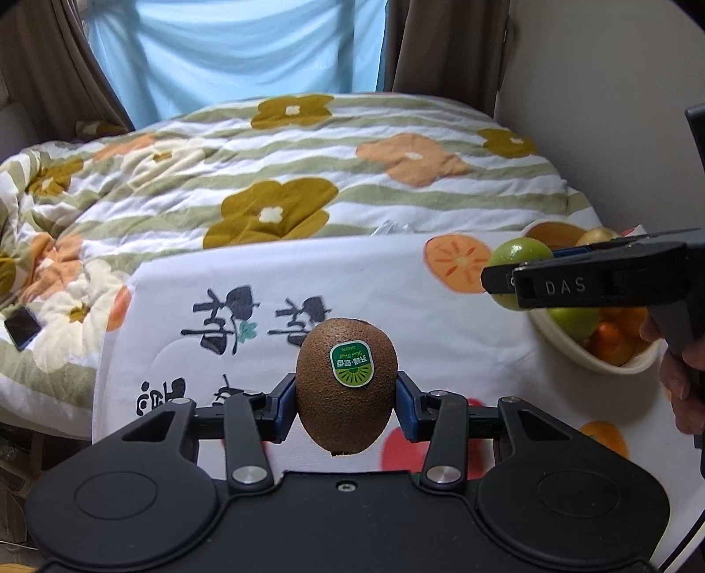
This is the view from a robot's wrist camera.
hey, quick one: if someone slid the green fruit @ (x=522, y=249) over to the brown kiwi, would it be getting closer to the camera or farther from it?
(A) farther
(B) closer
(B)
Does the width of the brown kiwi exceed 0.09 metres?
(A) Yes
(B) No
(B)
Judging by the image, which way, down or up, should the green fruit @ (x=522, y=249) go to reach the brown kiwi?
(A) up
(B) down
(B)
Would a person carrying the green fruit @ (x=522, y=249) over to the brown kiwi have to move it toward the right or the left side of the photo?
(A) right
(B) left
(B)
